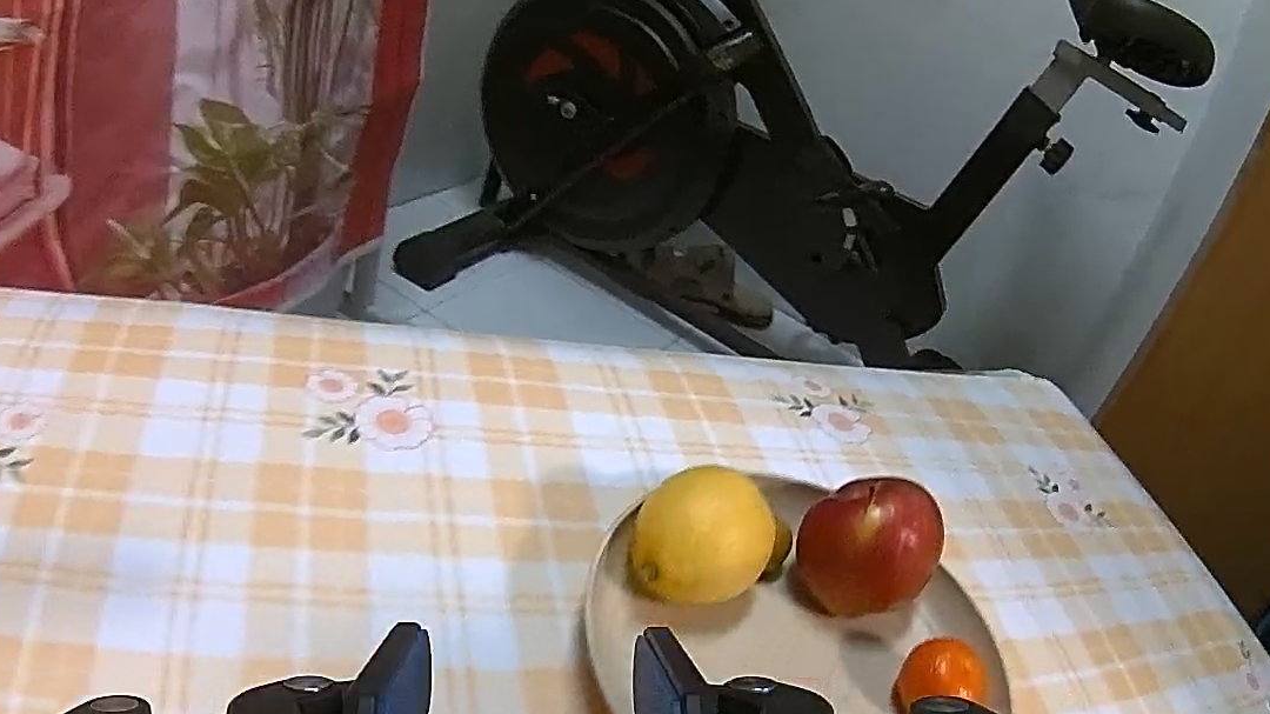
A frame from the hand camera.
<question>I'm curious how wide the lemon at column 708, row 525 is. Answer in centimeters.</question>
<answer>About 6.0 centimeters.</answer>
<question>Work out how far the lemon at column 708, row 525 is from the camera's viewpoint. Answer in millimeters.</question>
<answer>About 342 millimeters.</answer>
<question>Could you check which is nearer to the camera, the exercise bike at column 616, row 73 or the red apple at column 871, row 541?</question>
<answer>The red apple.</answer>
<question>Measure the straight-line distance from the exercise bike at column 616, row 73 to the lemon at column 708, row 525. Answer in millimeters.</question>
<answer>About 1129 millimeters.</answer>
